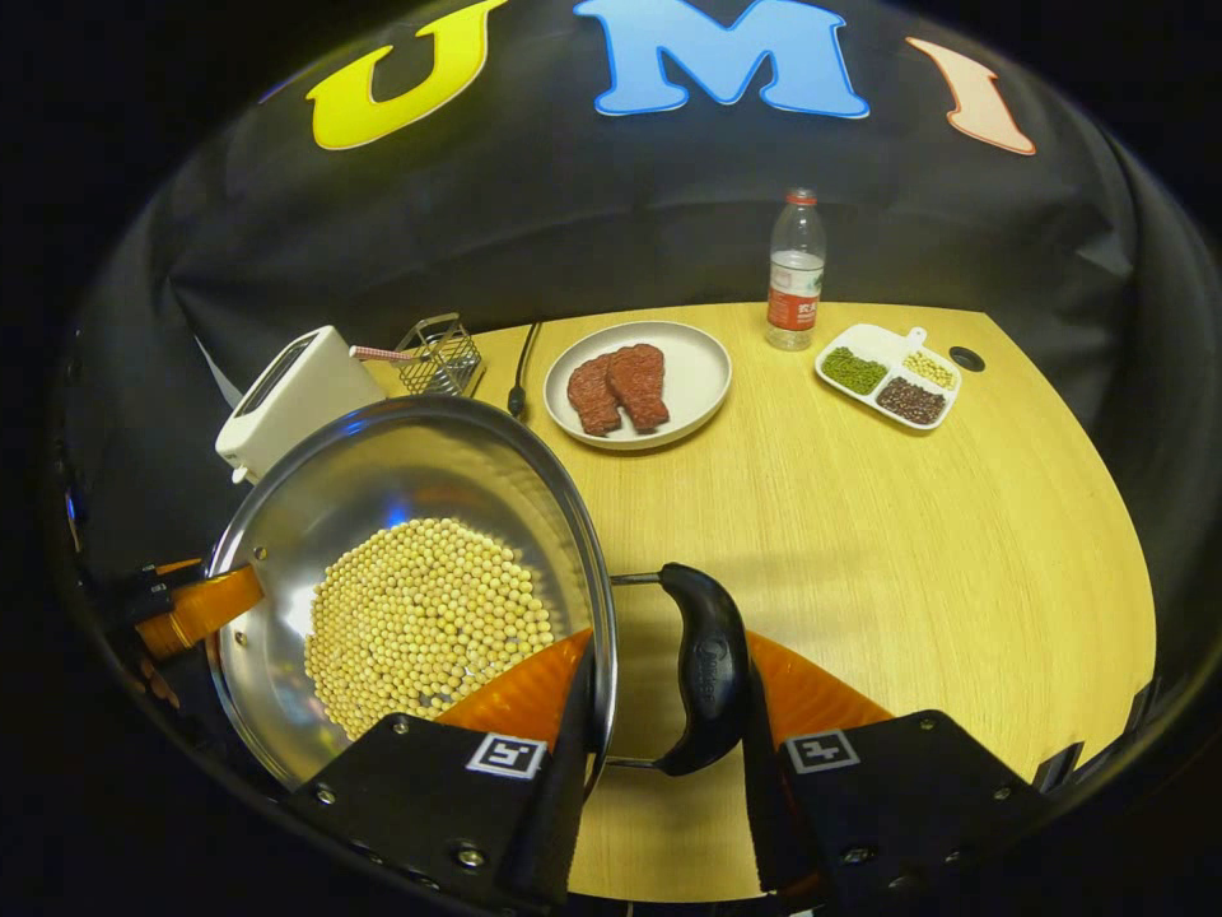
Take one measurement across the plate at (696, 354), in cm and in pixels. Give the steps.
Actual size ~ 20.9 cm
Edge pixels: (545, 385), (730, 385)
Size in pixels = 730 - 545 = 185 px
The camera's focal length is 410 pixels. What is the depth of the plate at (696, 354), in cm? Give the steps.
Distance from the camera = focal length * actual size / size in pixels = 410 * 20.9 / 185 = 46.3 cm
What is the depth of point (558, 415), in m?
0.43
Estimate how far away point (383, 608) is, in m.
0.18
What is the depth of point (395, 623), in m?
0.17
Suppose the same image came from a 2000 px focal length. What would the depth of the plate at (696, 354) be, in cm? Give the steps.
Distance from the camera = focal length * actual size / size in pixels = 2000 * 20.9 / 185 = 225.9 cm
